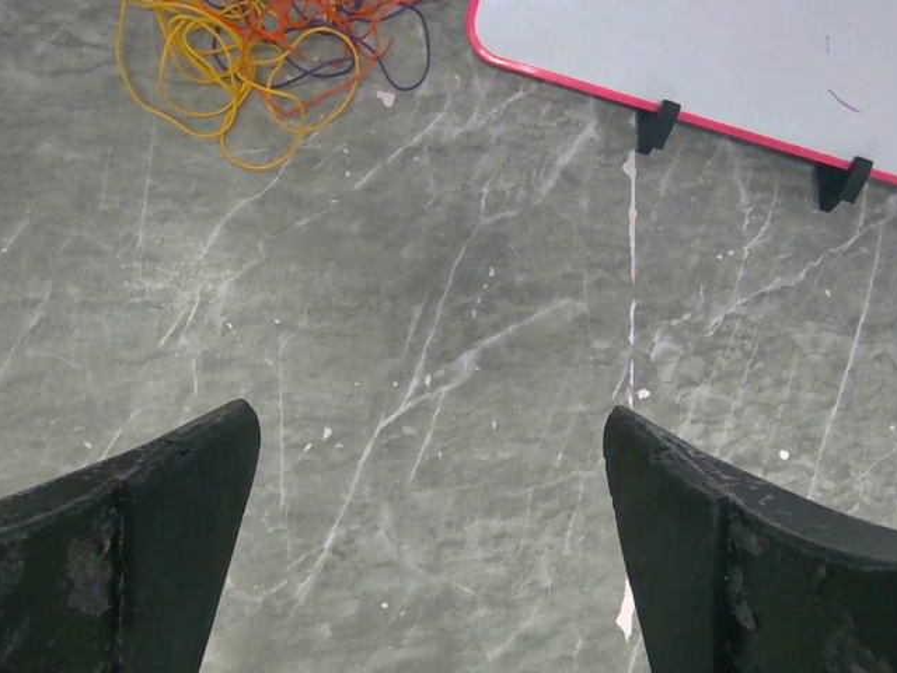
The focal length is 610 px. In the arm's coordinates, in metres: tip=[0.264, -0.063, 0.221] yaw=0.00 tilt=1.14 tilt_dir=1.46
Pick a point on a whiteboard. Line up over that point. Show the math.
Whiteboard: pixel (894, 83)
Spot straight below the gripper: (356, 454)
Gap right in the image: about 0.343 m
Gap up in the image: about 0.251 m
Image right, in the arm's axes = (cos(yaw), sin(yaw)) = (cos(0.00), sin(0.00)) = (1.000, 0.000)
Image up, in the arm's axes = (-sin(yaw), cos(yaw)) = (0.000, 1.000)
Move = gap right * image right + gap up * image up = 0.343 * (1.000, 0.000) + 0.251 * (0.000, 1.000) = (0.343, 0.251) m
Goal = tip + move = (0.264, -0.063) + (0.343, 0.251) = (0.607, 0.188) m
Distance to move = sqrt(0.343^2 + 0.251^2) = 0.425 m
Already lined up (within 0.02 m)? 0.425 >= 0.02, so no
